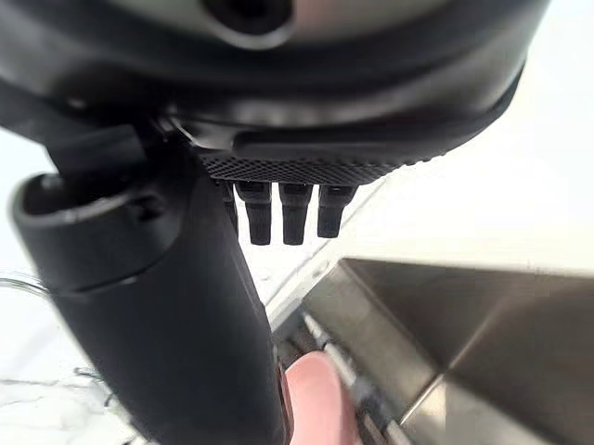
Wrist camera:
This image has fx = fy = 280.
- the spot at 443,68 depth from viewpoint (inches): 2
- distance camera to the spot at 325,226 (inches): 7
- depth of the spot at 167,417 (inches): 2
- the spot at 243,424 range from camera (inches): 3
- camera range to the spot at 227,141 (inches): 2
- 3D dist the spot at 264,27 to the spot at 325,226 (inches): 5
